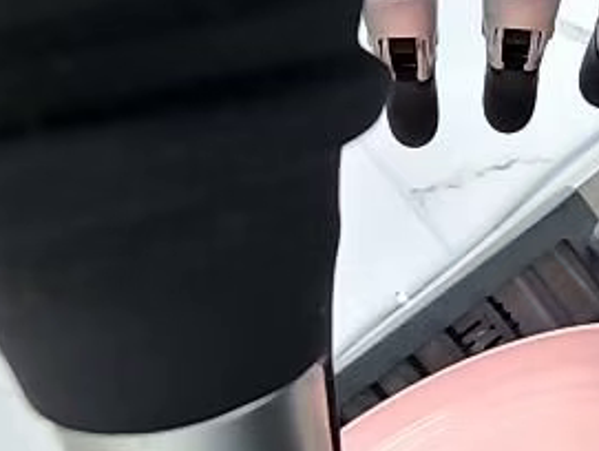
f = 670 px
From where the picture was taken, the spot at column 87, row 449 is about 7 cm away.
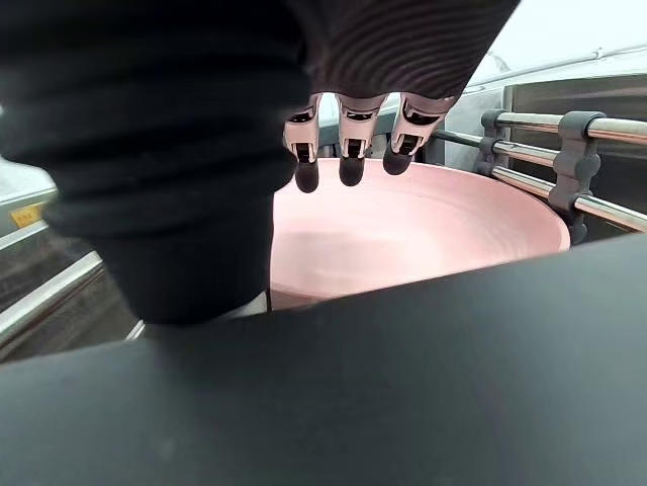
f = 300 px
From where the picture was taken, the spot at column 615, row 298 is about 5 cm away.
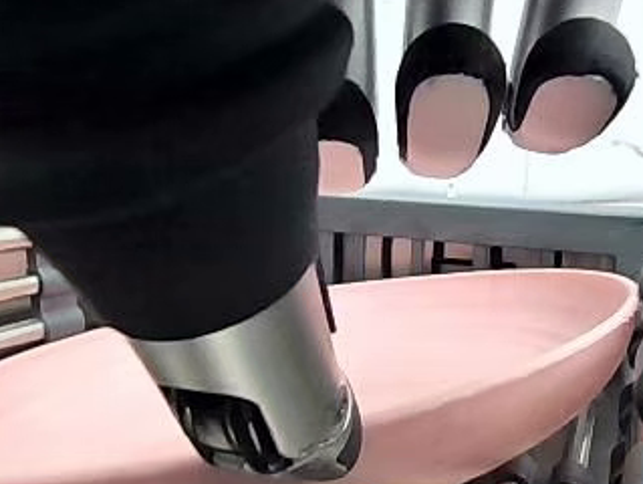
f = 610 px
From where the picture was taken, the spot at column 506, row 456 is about 11 cm away.
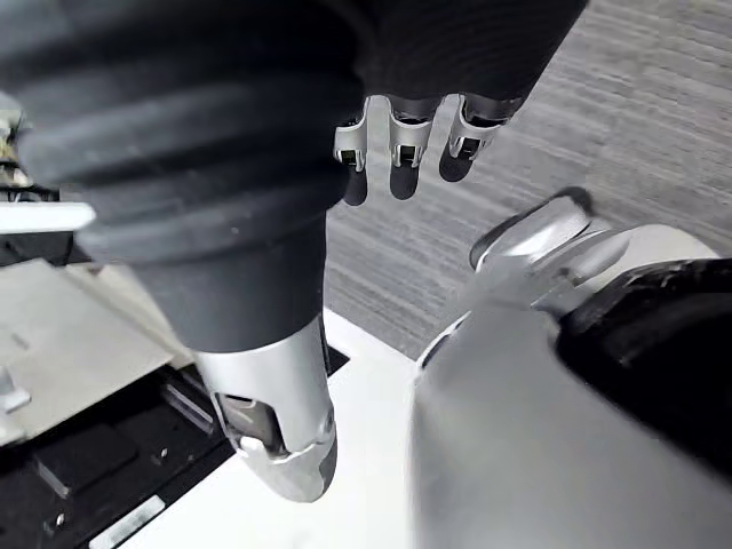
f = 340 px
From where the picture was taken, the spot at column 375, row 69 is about 6 cm away.
